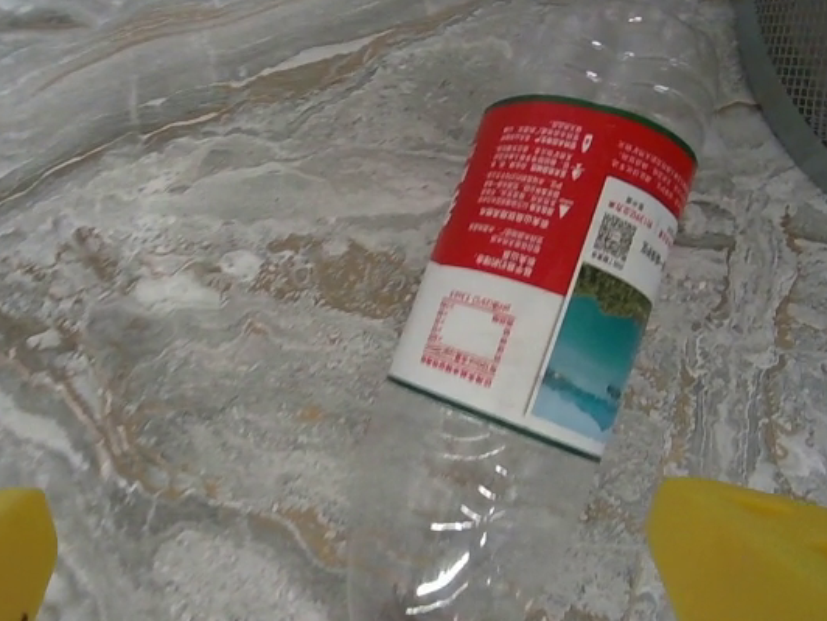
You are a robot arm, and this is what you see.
Q: How big is the red-label bottle along its longest side? Give it in centimeters.
A: 8.9 cm, roughly.
Q: Please work out how wide the red-label bottle is. Give it in centimeters.
A: 6.2 cm or so.
